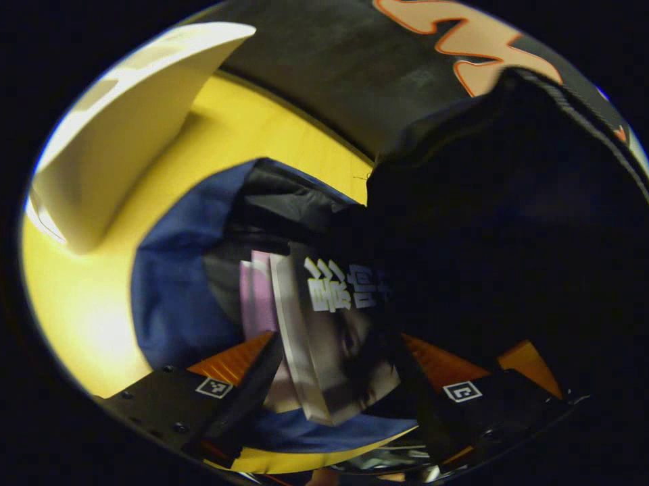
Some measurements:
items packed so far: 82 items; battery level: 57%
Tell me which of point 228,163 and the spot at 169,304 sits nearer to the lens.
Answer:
the spot at 169,304
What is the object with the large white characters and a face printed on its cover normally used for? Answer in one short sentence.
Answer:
It looks like a book or magazine, which is normally used for reading.
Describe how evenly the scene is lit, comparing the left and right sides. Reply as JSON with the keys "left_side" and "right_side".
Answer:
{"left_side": "bright", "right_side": "very dark"}
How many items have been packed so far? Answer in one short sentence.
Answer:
So far, 82 items have been packed.
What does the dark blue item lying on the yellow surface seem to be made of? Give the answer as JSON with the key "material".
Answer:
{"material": "fabric"}
